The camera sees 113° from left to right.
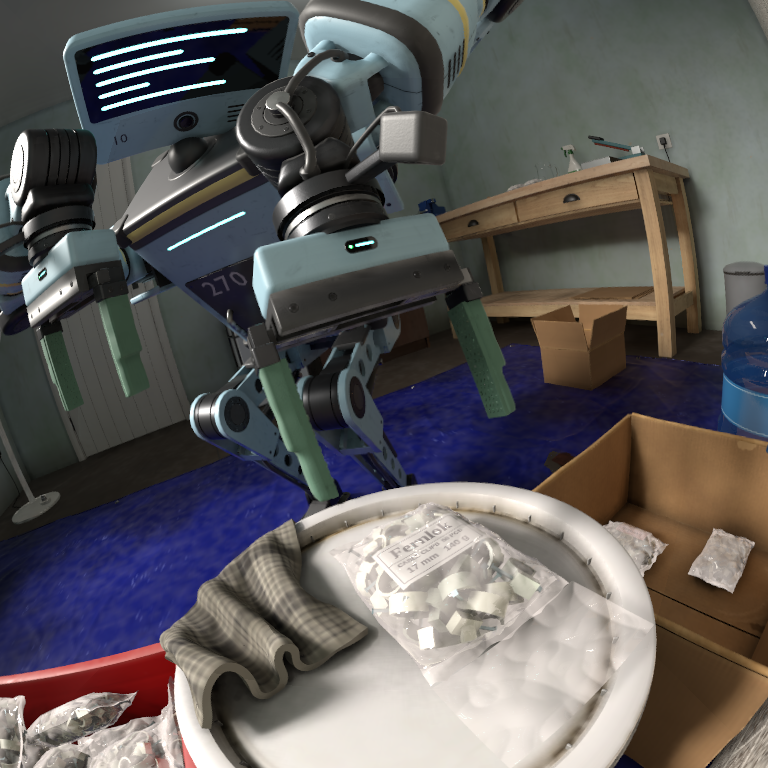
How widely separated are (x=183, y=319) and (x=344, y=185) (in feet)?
8.093

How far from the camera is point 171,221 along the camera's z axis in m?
0.505

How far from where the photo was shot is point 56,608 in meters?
0.682

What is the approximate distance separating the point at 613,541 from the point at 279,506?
101.7 centimetres

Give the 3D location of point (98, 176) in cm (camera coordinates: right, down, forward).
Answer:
(-187.6, -136.3, 182.3)

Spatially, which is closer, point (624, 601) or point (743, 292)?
point (624, 601)

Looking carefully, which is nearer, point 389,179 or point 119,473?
point 389,179

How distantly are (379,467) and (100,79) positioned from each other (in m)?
0.777

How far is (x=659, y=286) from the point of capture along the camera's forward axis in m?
1.354

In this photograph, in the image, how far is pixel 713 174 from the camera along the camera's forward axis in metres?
1.265

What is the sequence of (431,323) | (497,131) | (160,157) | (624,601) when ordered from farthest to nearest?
(431,323) → (497,131) → (160,157) → (624,601)

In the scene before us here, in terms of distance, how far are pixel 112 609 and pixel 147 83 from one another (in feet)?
3.565

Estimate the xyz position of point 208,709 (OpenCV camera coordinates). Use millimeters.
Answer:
(-91, 168, 137)

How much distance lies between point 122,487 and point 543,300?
238.3 centimetres

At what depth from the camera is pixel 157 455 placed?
5.906 ft

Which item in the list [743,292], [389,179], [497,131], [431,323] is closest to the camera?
[389,179]

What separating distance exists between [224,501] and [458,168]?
2.979 metres

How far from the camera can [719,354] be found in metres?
1.283

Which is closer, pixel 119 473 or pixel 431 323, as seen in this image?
pixel 119 473

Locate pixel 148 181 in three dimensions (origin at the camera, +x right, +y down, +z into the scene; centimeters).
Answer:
(-43.2, -37.1, 55.8)

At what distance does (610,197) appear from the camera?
1407mm

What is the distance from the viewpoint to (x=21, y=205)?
0.200m

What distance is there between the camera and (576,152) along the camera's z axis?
1.927 meters
